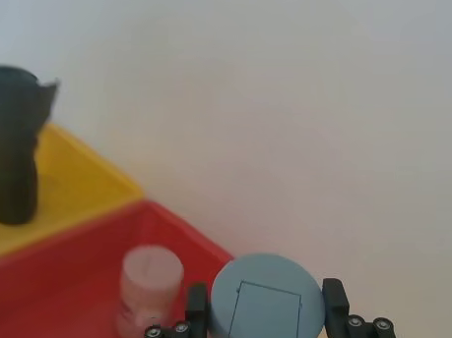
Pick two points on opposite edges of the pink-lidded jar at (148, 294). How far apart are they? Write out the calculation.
Real size ≈ 4.4 cm
Endpoints: (120, 290), (175, 298)
Size in the image = sqrt((175 - 120)^2 + (298 - 290)^2) = 56 px
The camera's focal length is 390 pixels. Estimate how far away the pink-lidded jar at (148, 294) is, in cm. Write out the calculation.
Distance from the camera = focal length * real size / size in the image = 390 * 4.4 / 56 = 30.6 cm
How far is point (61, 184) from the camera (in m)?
0.481
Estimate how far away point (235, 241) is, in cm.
44.7
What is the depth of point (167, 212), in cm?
40.7
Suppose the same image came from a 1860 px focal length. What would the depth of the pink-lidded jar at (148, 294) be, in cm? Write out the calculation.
Distance from the camera = focal length * real size / size in the image = 1860 * 4.4 / 56 = 146.1 cm
